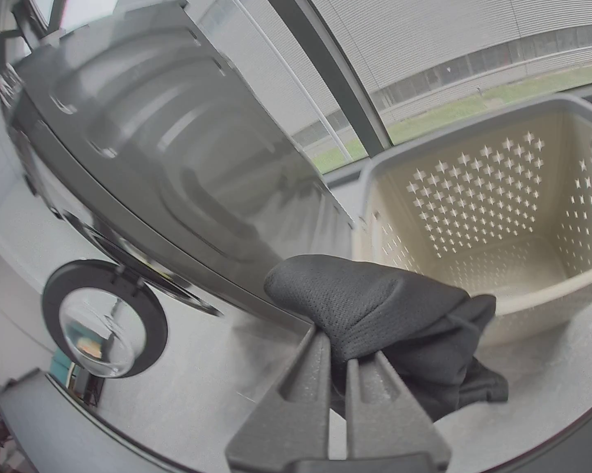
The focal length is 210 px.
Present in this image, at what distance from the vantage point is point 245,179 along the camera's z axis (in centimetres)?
37.2

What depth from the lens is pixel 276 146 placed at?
1.460ft

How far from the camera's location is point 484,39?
1.086ft

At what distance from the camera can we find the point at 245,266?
349mm

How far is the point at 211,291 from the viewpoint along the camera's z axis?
0.999 ft

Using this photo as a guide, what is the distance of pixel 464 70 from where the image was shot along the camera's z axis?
0.447 m

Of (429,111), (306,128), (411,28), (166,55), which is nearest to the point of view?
(166,55)

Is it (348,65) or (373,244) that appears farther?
(348,65)

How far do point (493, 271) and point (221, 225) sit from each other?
0.576 m

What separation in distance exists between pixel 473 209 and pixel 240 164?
1.498ft

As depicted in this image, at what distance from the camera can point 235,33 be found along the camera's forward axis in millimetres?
567

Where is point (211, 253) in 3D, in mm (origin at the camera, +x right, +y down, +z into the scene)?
(-124, 26, 309)

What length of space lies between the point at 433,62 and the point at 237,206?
77.7 centimetres

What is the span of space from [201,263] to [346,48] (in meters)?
0.775

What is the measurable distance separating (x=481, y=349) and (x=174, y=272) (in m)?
0.554

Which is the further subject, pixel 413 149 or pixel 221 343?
pixel 221 343

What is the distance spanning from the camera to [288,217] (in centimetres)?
44.1

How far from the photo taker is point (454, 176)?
0.943ft

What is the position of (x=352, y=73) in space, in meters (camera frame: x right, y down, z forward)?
(0.177, -0.563, 0.584)

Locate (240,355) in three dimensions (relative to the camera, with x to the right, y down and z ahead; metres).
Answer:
(-0.223, 0.457, 0.776)

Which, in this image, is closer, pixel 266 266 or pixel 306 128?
pixel 266 266

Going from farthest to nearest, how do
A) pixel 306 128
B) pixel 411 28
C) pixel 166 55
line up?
1. pixel 306 128
2. pixel 411 28
3. pixel 166 55

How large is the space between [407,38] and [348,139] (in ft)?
1.524
